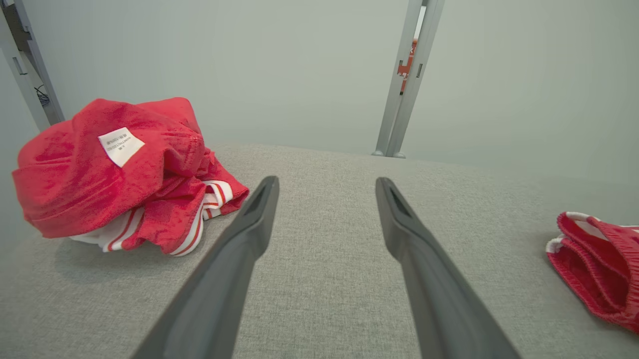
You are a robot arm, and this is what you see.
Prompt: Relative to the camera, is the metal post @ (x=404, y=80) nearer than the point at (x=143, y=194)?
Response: no

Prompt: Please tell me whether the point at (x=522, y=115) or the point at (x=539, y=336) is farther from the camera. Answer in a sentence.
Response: Between the point at (x=539, y=336) and the point at (x=522, y=115), the one that lies farther from the camera is the point at (x=522, y=115).

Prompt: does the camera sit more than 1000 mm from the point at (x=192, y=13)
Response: no

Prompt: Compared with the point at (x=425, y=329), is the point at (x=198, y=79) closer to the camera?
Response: no

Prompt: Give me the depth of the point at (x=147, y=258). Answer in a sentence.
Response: From the lens, the point at (x=147, y=258) is about 214 mm away.

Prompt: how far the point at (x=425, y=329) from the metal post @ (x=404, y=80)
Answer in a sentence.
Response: Taking depth into account, the point at (x=425, y=329) and the metal post @ (x=404, y=80) are 680 mm apart.

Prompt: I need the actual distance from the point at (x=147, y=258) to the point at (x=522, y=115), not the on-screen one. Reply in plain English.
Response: Straight-line distance, the point at (x=147, y=258) to the point at (x=522, y=115): 902 mm.

